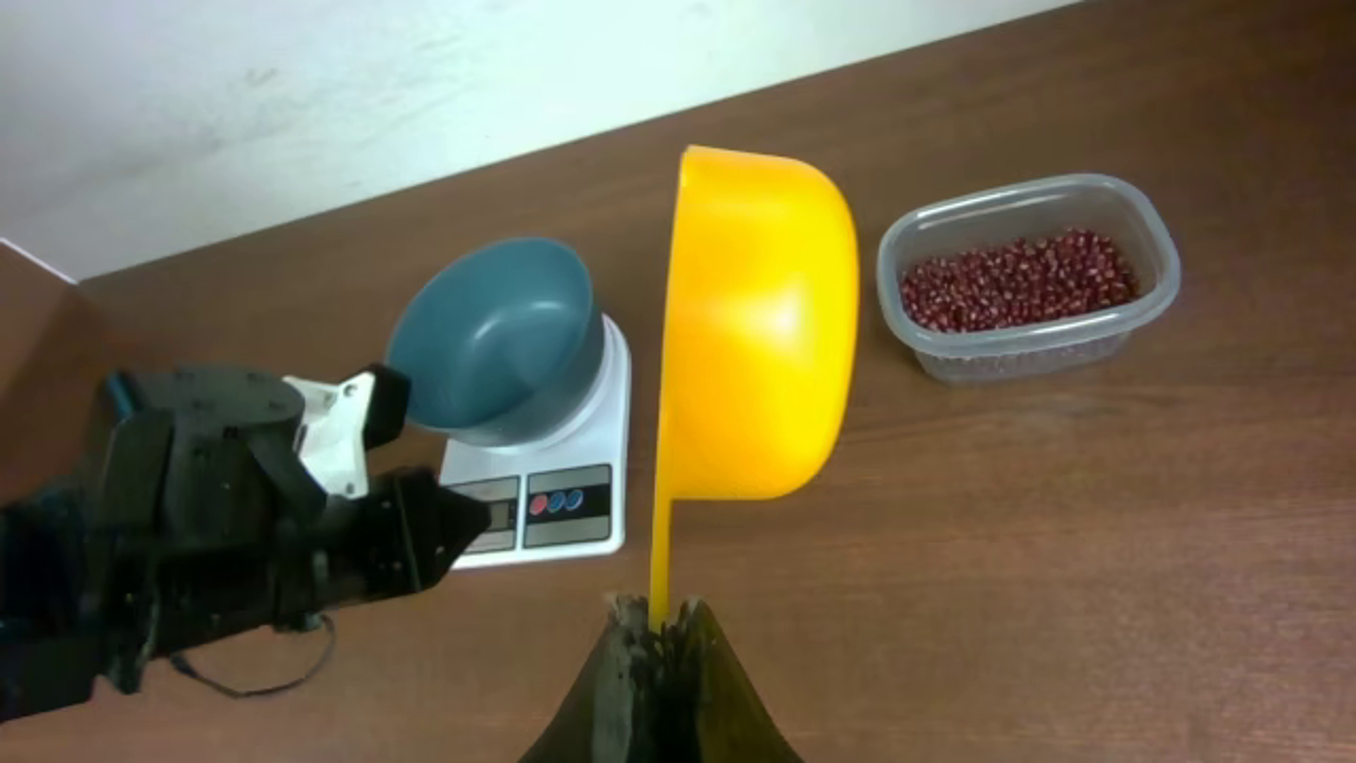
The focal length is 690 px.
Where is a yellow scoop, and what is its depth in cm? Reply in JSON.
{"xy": [759, 314], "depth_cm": 9.4}
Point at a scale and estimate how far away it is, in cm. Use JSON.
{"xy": [547, 480], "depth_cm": 50.7}
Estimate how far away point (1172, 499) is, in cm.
38.7
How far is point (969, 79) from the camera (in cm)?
62.1
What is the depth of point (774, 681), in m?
0.404
